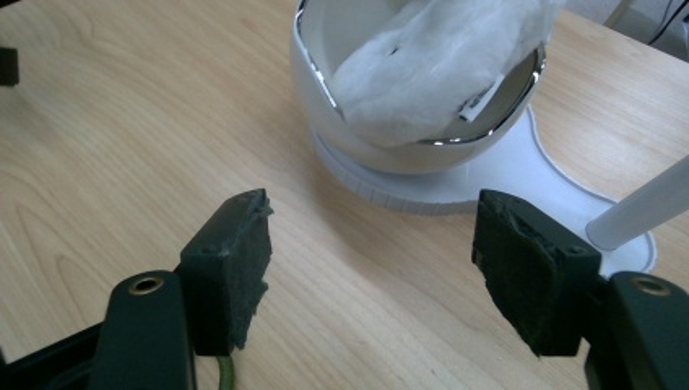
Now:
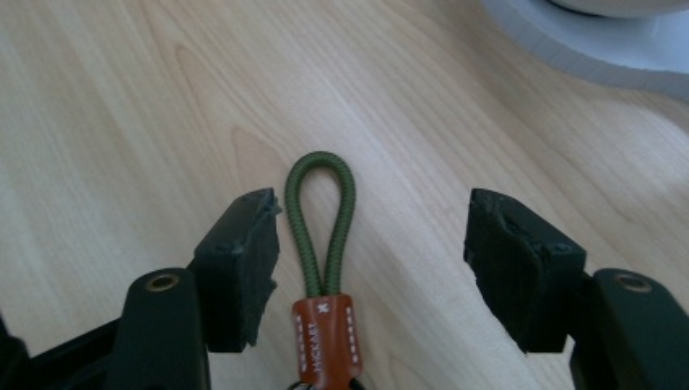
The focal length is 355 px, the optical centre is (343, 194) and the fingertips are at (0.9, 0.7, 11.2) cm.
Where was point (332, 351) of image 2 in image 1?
out of view
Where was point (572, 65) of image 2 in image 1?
[403, 207]
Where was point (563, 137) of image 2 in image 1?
[409, 267]
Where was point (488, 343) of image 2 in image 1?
out of view
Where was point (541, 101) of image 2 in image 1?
[387, 240]
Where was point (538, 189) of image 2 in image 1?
[396, 319]
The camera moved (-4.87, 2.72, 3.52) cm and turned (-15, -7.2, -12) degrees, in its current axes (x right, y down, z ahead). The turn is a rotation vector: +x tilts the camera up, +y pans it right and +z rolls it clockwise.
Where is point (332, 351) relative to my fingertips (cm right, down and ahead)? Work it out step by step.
Match in image 1: out of view, so can't triangulate
Depth ≈ 14.1 cm
Right of the camera = (x − centre x) × depth ÷ focal length = (332 − 343) × 14.1 ÷ 355 = -0.4 cm
Down from the camera = (y − centre y) × depth ÷ focal length = (351 − 194) × 14.1 ÷ 355 = 6.2 cm
From the fingertips = (right, down, depth) − fingertips = (-0.4, 6.2, 14.1) − (0.9, 0.7, 11.2) = (-1.3, 5.5, 2.9) cm
Is that point where the fingertips would close? no
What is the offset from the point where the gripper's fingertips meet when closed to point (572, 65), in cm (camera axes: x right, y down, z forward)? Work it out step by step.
Match in image 1: (403, 207)
Lens distortion: small
Without the rotation = (403, 207) rotated by (15, 7.2, 12) degrees = (458, 130)
Parallax in x = 458 − 572 = -114 px
Pixels from centre = 458 − 343 = 115 px
Depth = (focal length × move right − pixels from centre × move ahead) ÷ parallax = (355 × (-4.87) − 115 × 3.52) ÷ (-114) = (-1728.85 − 404.8) ÷ (-114) = -2133.65 ÷ (-114) = 18.7 cm
Right of the camera ≈ 12.2 cm
Down from the camera ≈ -6.9 cm
From the fingertips = (right, down, depth) − fingertips = (12.2, -6.9, 18.7) − (0.9, 0.7, 11.2) = (11.3, -7.6, 7.5) cm
Is that point where the fingertips would close? no
